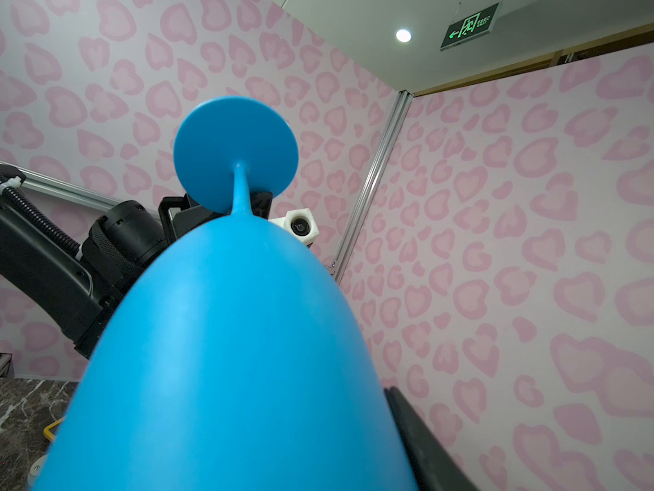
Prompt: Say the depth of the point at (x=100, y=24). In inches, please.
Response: 20.5

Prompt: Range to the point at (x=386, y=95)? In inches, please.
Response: 32.7

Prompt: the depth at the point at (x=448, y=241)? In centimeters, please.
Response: 62.2

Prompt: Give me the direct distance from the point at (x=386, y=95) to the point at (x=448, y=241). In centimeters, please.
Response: 46.3

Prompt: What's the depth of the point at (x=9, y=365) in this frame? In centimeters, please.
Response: 56.8

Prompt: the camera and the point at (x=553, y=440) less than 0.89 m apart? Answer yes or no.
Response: yes

